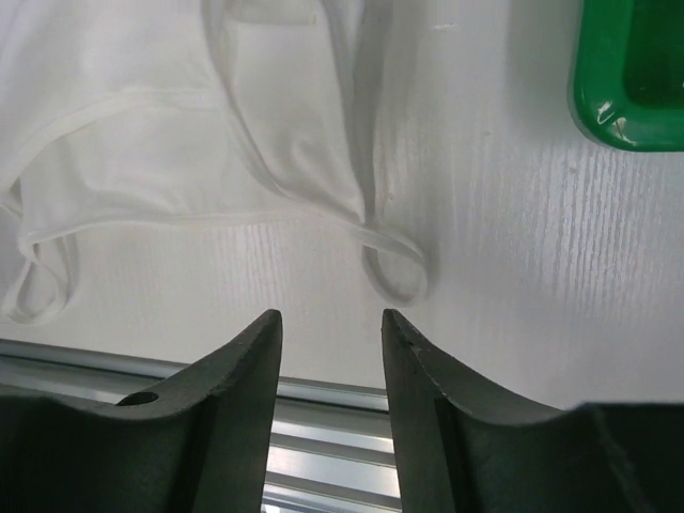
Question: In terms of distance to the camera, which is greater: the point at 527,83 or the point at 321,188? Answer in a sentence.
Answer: In this photo, of the point at 527,83 and the point at 321,188, the more distant one is the point at 321,188.

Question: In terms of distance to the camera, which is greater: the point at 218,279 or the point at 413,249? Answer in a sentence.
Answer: In this photo, of the point at 218,279 and the point at 413,249, the more distant one is the point at 218,279.

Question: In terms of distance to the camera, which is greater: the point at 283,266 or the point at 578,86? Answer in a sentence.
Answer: In this photo, of the point at 283,266 and the point at 578,86, the more distant one is the point at 283,266.

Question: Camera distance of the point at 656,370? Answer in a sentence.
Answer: Relative to the camera, the point at 656,370 sits at a depth of 183mm.

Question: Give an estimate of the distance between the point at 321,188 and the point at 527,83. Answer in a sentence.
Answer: The point at 527,83 lies at a distance from the point at 321,188 of about 101mm.

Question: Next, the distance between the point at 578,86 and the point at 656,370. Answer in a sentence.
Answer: Measured point to point, the point at 578,86 and the point at 656,370 are 139mm apart.

